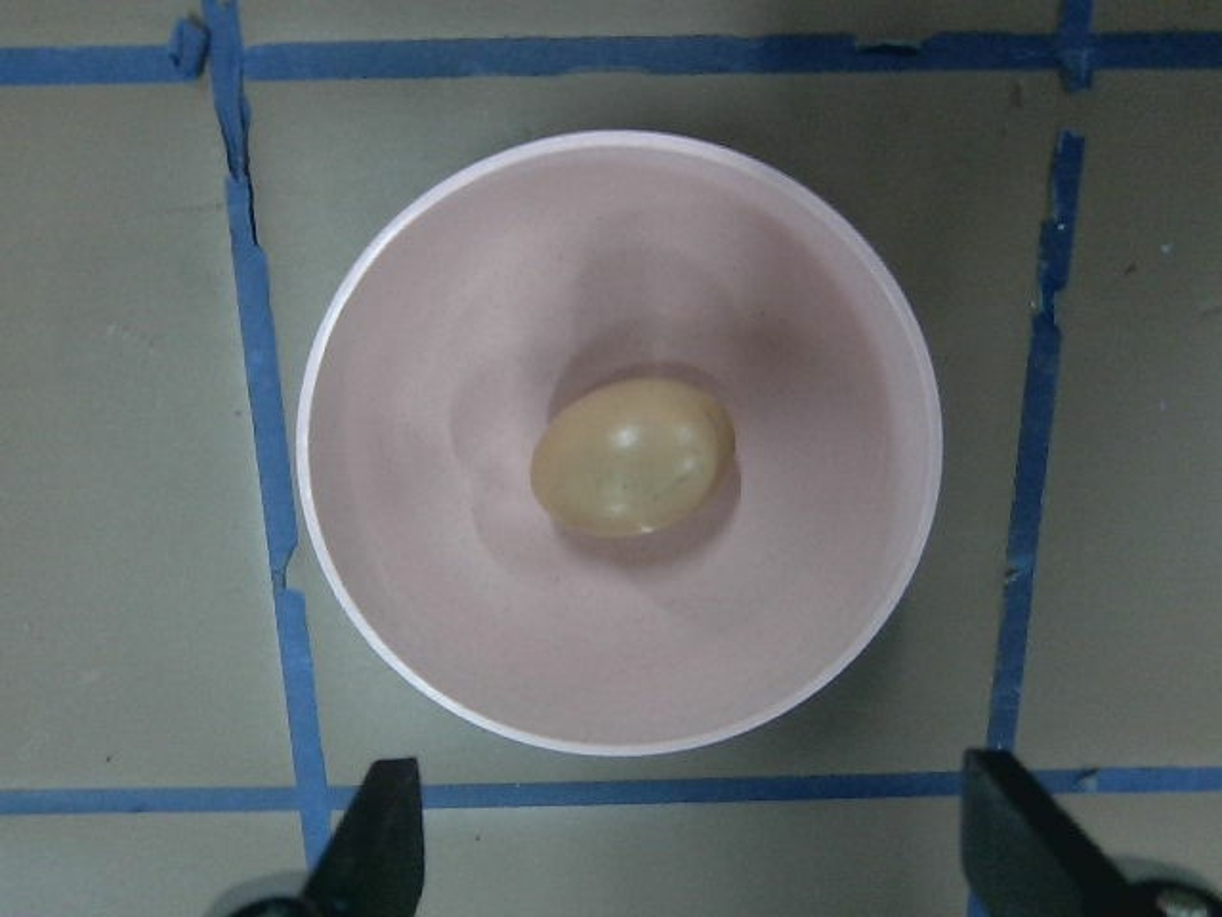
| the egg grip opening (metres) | 0.06 |
